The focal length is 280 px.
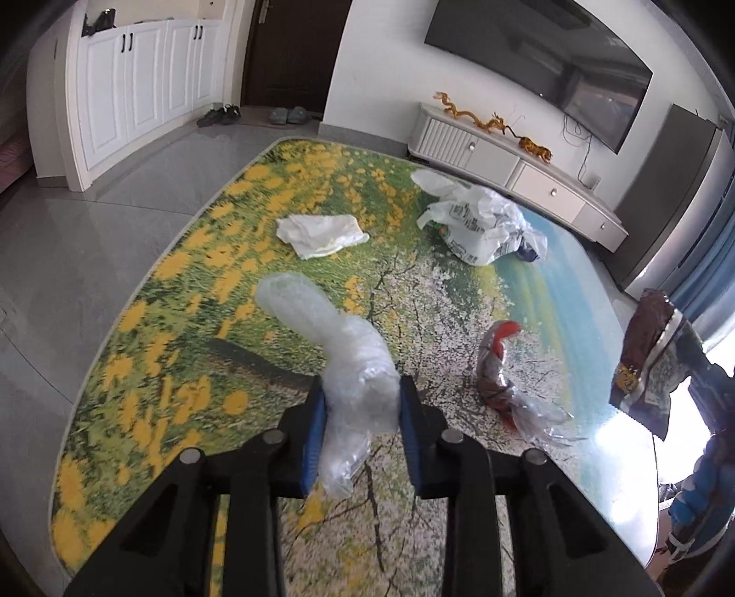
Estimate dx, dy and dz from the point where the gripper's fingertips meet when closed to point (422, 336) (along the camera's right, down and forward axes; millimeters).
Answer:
(43, -15, 74)

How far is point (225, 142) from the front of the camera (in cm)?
137.8

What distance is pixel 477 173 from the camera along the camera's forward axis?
56.69 inches

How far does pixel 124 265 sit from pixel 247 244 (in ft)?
2.864

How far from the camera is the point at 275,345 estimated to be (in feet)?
0.569

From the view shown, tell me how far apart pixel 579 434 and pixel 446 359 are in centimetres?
15.2

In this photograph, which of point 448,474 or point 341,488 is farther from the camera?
point 341,488

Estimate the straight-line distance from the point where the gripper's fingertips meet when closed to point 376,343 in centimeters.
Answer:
2.6

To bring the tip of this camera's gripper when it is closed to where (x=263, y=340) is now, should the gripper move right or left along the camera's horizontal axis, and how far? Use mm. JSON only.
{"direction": "left", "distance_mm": 64}

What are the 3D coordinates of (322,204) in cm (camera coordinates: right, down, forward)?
(-4.3, -11.1, 28.1)

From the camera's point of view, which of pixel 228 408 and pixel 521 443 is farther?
pixel 521 443

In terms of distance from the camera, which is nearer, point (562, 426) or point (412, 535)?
point (412, 535)

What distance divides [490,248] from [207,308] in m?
0.244

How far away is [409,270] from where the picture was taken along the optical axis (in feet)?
0.804

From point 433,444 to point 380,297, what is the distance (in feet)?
0.491

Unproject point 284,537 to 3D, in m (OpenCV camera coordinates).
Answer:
(-0.040, 0.116, 0.104)

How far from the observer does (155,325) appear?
0.515 feet

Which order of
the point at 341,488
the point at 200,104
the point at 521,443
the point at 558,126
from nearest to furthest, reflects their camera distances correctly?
the point at 341,488 → the point at 521,443 → the point at 558,126 → the point at 200,104

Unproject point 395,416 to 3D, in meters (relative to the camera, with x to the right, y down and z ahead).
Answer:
(0.012, 0.042, 0.104)

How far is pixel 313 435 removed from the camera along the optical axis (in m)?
0.083

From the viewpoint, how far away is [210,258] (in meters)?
0.204

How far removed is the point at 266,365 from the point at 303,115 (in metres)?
2.160

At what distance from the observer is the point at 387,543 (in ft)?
0.369

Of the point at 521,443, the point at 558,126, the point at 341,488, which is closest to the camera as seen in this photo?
the point at 341,488

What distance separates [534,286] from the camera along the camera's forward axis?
286mm

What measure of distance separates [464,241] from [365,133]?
5.756 ft

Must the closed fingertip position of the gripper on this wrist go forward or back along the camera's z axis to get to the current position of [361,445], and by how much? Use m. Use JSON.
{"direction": "back", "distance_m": 0.024}
